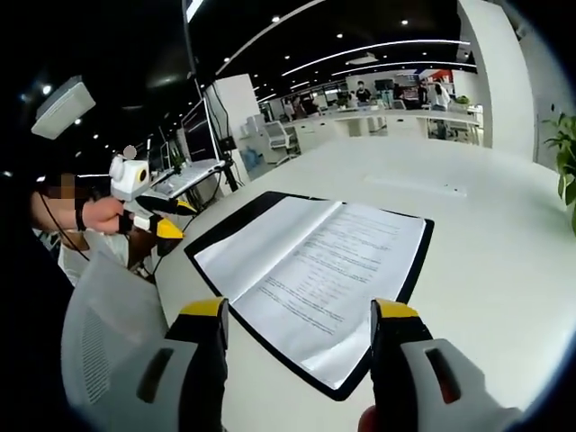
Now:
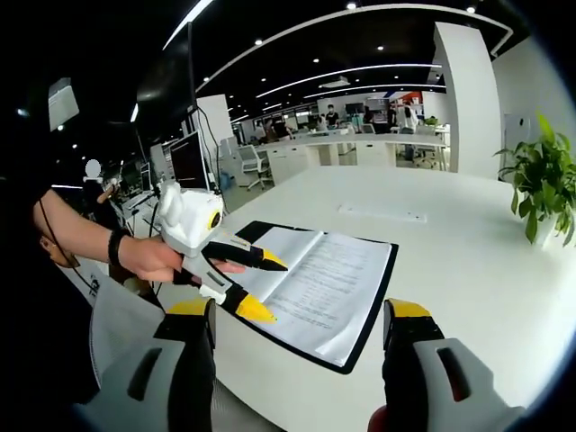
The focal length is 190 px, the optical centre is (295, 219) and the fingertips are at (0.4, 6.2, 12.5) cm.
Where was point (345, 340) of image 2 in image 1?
[347, 353]
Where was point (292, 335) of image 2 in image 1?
[279, 334]
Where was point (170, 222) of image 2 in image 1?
[115, 178]
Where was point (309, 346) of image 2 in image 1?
[297, 353]
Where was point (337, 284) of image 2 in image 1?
[350, 269]
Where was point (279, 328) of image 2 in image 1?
[265, 323]
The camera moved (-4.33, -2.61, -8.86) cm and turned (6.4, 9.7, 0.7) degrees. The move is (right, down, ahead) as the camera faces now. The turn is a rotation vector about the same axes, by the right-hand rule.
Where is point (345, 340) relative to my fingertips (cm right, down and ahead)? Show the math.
Match in image 1: (347, 353)
Lens distortion: noticeable, but triangulation still works here
Corrected for the turn = (347, 353) rotated by (-6.4, -9.7, -0.7) degrees = (319, 382)
Parallax in y = 382 - 340 = 42 px
Pixels from centre = 382 - 219 = 163 px
Depth = (focal length * move down - pixels from centre * move ahead) / parallax = (190 * (-2.61) - 163 * (-8.86)) / 42 = (-495.9 - (-1444.18)) / 42 = 948.28 / 42 = 22.6 cm
Right of the camera ≈ 7.0 cm
Down from the camera ≈ 17.3 cm
Offset = (right, down, depth) - fingertips = (7.0, 17.3, 22.6) - (0.4, 6.2, 12.5) = (6.6, 11.1, 10.1) cm
Between the fingers? no
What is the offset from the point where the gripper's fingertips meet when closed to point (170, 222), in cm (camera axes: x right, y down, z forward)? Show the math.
Match in image 1: (115, 178)
Lens distortion: too large to triangulate
Depth ≈ 17.7 cm
Right of the camera ≈ -13.8 cm
Down from the camera ≈ 0.3 cm
Offset = (right, down, depth) - fingertips = (-13.8, 0.3, 17.7) - (0.4, 6.2, 12.5) = (-14.2, -5.9, 5.2) cm
Between the fingers? no
